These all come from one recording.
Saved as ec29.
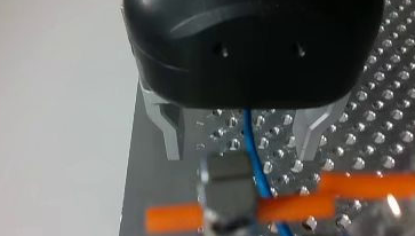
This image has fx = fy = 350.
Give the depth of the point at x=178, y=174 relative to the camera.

23 cm

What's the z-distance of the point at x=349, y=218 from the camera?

20 cm

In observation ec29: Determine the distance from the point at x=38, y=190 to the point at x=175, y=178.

11 cm

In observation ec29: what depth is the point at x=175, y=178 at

23 cm

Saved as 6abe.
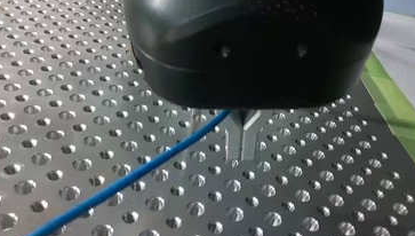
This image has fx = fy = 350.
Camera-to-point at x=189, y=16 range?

8 cm

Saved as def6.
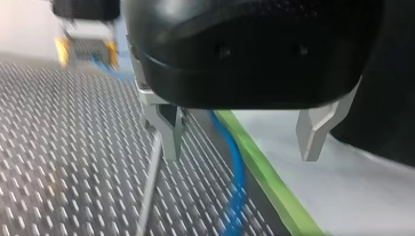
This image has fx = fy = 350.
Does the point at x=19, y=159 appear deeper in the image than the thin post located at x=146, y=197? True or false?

True

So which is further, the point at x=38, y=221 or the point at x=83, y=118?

The point at x=83, y=118

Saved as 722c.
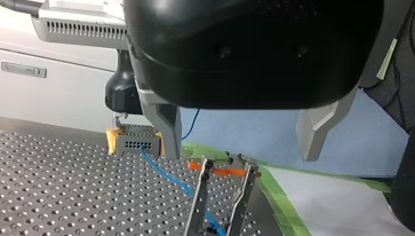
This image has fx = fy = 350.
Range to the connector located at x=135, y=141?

38 cm

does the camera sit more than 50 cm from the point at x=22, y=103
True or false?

True

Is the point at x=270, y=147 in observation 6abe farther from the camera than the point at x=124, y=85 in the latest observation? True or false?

False

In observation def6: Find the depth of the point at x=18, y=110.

44 cm

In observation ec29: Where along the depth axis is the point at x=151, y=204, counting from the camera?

21 cm

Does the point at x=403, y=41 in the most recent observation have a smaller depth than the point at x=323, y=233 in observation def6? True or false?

False

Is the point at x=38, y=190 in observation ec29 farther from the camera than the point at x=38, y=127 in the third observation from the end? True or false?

True

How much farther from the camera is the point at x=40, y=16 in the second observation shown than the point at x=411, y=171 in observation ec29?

10 cm

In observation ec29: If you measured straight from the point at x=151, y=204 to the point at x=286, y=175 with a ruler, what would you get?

9 cm

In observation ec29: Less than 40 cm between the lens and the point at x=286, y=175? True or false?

True

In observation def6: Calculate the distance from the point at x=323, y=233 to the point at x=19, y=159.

32 cm

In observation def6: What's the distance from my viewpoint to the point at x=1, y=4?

97 cm

